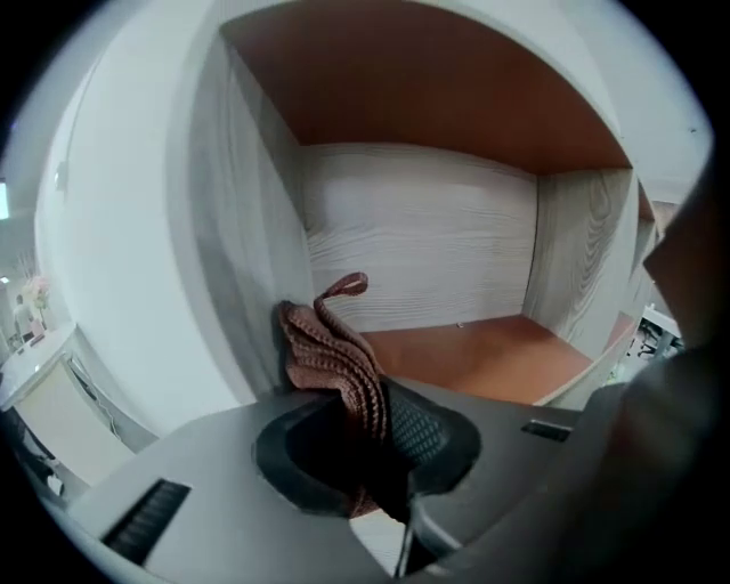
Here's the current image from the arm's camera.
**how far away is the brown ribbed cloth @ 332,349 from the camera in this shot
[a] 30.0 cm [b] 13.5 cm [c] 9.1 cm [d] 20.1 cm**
c

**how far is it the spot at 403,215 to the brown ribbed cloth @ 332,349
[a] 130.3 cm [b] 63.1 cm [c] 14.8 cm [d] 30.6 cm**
c

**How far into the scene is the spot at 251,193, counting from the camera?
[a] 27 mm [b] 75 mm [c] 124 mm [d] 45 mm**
b

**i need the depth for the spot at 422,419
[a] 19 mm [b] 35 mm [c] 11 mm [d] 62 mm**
d

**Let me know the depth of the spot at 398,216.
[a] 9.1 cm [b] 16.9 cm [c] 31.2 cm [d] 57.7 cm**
b

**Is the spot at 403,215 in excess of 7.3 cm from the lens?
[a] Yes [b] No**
a

